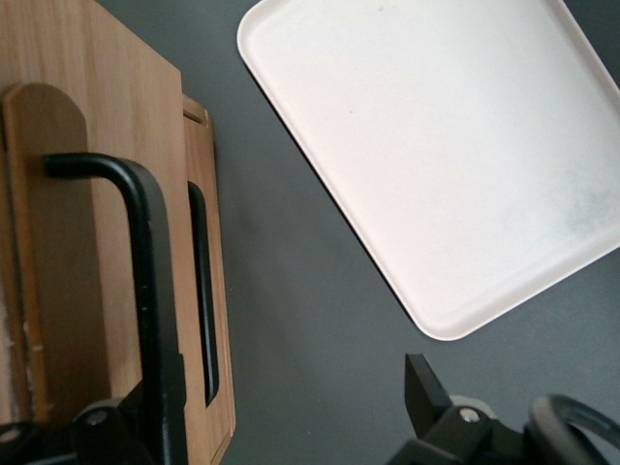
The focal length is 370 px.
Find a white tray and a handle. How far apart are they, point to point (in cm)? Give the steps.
White tray: at (455, 121), depth ≈ 35.8 cm
Handle: at (197, 199), depth ≈ 26.1 cm
Gap in the image plane ≈ 23.4 cm
Depth gap = 35.8 - 26.1 = 9.7 cm
Total distance = √(gap in the image plane² + depth gap²) = √(23.4² + 9.7²) = 25.3 cm
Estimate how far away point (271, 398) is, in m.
0.402
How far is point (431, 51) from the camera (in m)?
0.355
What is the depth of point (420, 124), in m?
0.361
